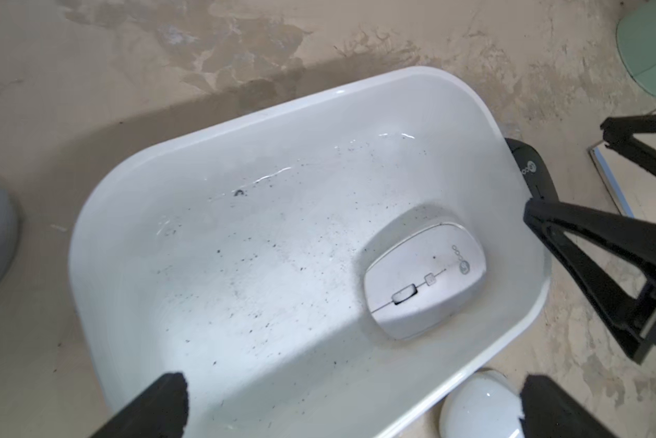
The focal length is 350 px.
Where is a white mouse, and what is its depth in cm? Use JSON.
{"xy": [428, 274], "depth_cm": 22.8}
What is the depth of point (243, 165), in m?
0.220
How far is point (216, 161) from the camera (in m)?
0.195
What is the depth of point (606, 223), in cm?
16.1
